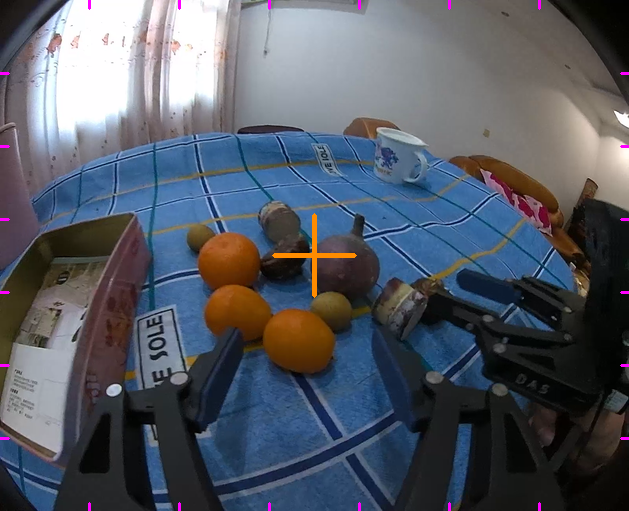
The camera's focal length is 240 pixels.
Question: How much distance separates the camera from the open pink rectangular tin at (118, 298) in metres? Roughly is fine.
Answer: Maybe 0.12 metres.

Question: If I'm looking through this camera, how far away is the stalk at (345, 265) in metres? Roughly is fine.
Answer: Its depth is about 0.16 metres.

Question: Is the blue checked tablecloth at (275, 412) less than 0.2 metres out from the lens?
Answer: yes

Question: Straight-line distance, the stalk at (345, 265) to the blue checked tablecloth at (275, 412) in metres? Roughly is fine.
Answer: 0.10 metres

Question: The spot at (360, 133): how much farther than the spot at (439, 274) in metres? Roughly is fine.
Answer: My estimate is 1.14 metres.

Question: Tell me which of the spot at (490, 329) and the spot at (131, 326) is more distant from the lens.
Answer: The spot at (131, 326), it's more distant.

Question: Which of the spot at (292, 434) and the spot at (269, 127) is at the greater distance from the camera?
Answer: It's the spot at (269, 127).

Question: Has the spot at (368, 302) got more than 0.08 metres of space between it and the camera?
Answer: yes

